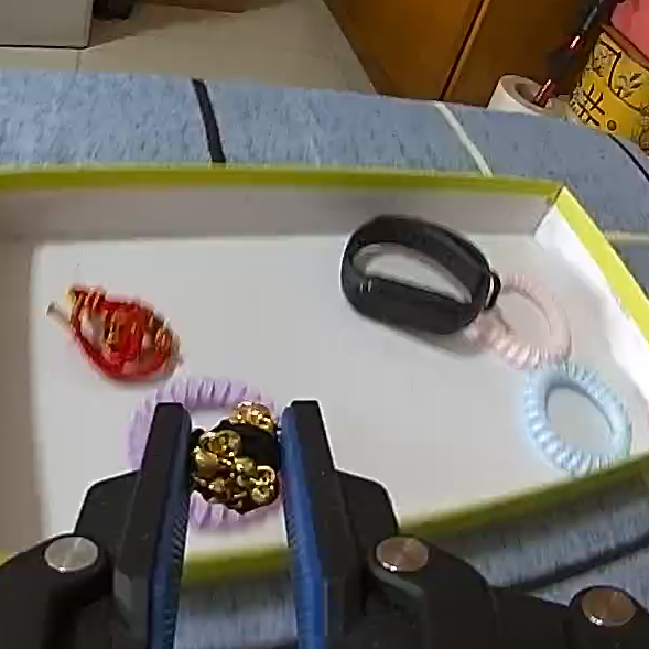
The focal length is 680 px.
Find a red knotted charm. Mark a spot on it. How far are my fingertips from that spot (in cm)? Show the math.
Where the fingertips would meet: at (230, 425), depth ~ 13.1 cm
Red knotted charm: at (129, 343), depth ~ 22.7 cm
Ahead = object depth - fingertip depth = 22.7 - 13.1 = 9.6 cm
Right of the fingertips ~ -3.4 cm
Down from the fingertips ~ -0.3 cm
Distance = sqrt(ahead**2 + right**2 + down**2) = sqrt(9.6**2 + (-3.4)**2 + (-0.3)**2) = 10.2 cm
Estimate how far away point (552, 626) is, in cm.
6.7
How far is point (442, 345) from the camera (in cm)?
26.5
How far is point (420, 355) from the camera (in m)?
0.26
